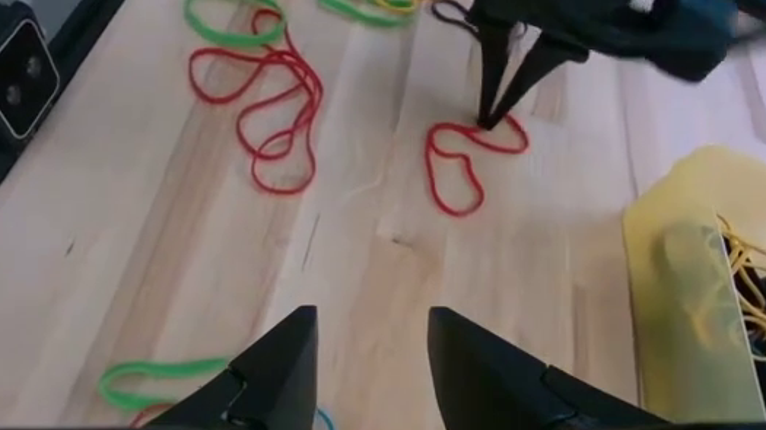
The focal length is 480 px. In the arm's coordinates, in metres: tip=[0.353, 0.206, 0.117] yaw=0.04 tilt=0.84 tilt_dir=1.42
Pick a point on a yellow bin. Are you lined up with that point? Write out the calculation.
Yellow bin: pixel (693, 350)
Where the gripper would land if lowered straight down: (304, 409)
Offset right in the image ~ 0.206 m
Offset up in the image ~ 0.034 m
Image right, in the arm's axes = (cos(yaw), sin(yaw)) = (cos(0.04), sin(0.04)) = (0.999, 0.040)
Image up, in the arm's axes = (-sin(yaw), cos(yaw)) = (-0.040, 0.999)
Move = offset right * image right + offset up * image up = 0.206 * (0.999, 0.040) + 0.034 * (-0.040, 0.999) = (0.204, 0.042) m
Goal = tip + move = (0.353, 0.206) + (0.204, 0.042) = (0.557, 0.248) m
Length of the move = sqrt(0.204**2 + 0.042**2) = 0.208 m
Lined up (within 0.02 m)? 0.208 >= 0.02, so no
